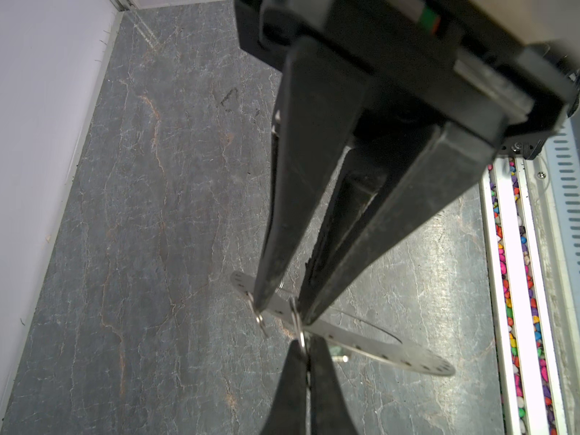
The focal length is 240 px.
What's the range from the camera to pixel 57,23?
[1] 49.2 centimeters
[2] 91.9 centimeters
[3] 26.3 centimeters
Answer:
1
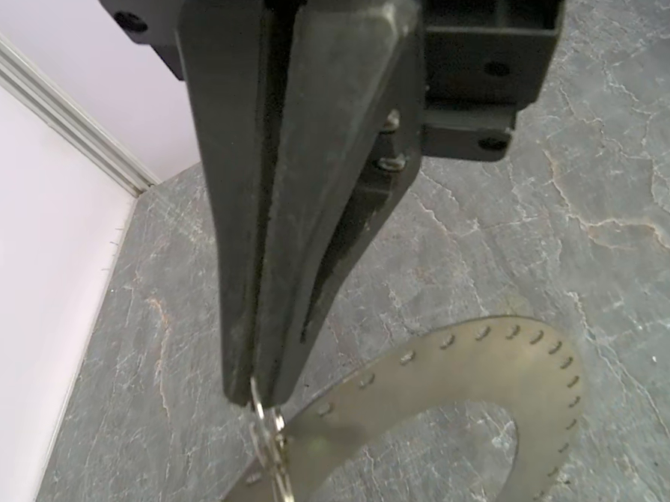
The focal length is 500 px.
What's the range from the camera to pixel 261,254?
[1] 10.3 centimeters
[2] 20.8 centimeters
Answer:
1
